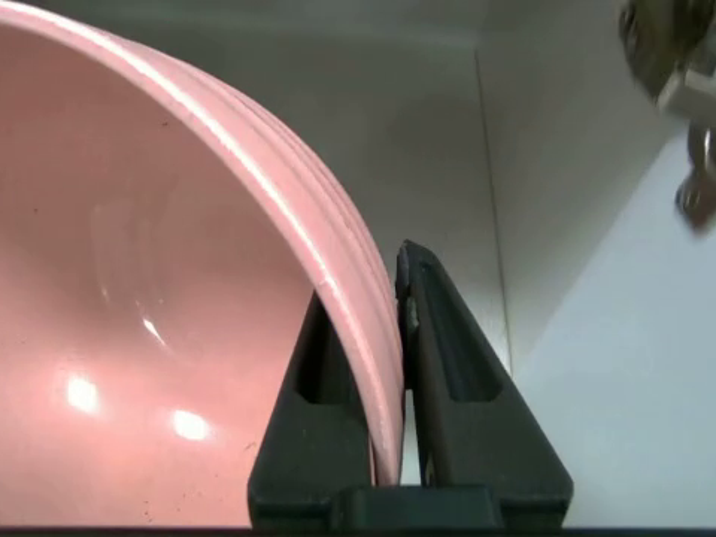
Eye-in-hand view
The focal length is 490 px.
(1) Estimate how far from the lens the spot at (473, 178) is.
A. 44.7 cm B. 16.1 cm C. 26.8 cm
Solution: A
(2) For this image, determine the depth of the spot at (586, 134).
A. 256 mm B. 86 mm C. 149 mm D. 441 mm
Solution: A
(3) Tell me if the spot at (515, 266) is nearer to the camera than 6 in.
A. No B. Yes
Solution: A
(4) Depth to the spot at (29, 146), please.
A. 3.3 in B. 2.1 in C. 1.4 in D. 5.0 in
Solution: D
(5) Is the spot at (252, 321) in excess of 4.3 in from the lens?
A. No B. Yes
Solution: B
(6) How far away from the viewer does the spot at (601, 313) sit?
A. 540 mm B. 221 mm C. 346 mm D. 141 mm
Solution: B
